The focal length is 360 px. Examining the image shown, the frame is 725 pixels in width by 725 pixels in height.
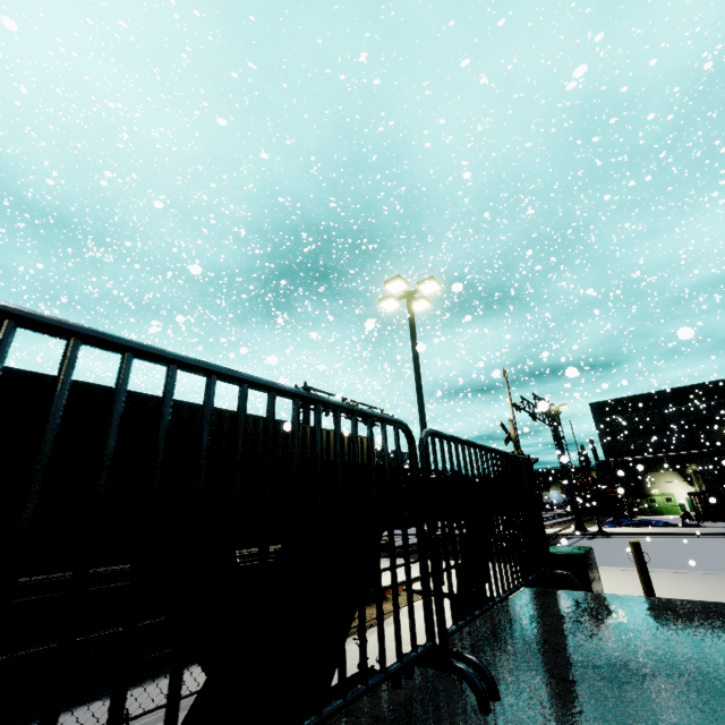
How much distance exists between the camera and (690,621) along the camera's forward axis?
1.94 metres

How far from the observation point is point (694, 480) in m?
41.1

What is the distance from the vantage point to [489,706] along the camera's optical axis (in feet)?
3.89

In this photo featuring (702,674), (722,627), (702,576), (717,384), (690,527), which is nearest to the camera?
(702,674)

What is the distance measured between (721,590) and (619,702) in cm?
1108

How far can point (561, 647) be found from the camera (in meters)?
1.68

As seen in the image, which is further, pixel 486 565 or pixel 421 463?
pixel 486 565

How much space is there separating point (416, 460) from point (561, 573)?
2.16 m

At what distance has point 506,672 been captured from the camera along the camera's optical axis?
1.46 m

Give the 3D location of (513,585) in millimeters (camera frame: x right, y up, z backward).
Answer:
(892, -1313, -2139)

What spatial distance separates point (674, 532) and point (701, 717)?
95.3ft

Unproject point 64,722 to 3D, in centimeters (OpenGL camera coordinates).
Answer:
(-311, -375, -378)

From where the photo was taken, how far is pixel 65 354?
673 mm

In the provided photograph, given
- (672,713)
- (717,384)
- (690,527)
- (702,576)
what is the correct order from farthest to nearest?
(717,384) > (690,527) > (702,576) > (672,713)

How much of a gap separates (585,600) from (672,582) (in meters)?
10.3

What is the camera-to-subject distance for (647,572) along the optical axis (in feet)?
25.5

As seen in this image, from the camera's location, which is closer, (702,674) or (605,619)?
(702,674)

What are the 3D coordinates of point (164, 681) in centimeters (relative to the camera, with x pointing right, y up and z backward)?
(-274, -442, -502)

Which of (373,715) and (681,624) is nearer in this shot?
(373,715)

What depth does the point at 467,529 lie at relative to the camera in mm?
1839

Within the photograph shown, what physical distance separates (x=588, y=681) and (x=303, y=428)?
7.84 metres

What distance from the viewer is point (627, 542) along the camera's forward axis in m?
20.9

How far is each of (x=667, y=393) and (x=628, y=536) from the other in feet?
110
